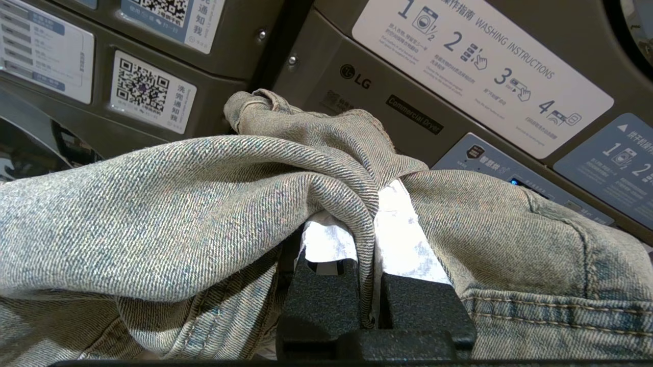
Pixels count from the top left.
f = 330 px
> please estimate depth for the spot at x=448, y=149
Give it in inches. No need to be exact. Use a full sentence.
The distance between the lens and the spot at x=448, y=149 is 17 inches.
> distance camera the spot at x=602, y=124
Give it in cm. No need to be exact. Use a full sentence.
Seen from the camera, the spot at x=602, y=124 lies at a depth of 37 centimetres.
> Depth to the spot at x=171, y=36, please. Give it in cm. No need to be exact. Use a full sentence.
The range from the camera to the spot at x=171, y=36 is 38 centimetres.
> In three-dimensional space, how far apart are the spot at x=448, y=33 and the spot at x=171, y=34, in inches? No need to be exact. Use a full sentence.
Measured in 3D, the distance from the spot at x=448, y=33 to the spot at x=171, y=34 is 12 inches.
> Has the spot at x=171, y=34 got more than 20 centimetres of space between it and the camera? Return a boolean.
True
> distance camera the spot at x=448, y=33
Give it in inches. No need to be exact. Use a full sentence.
Seen from the camera, the spot at x=448, y=33 lies at a depth of 13 inches.
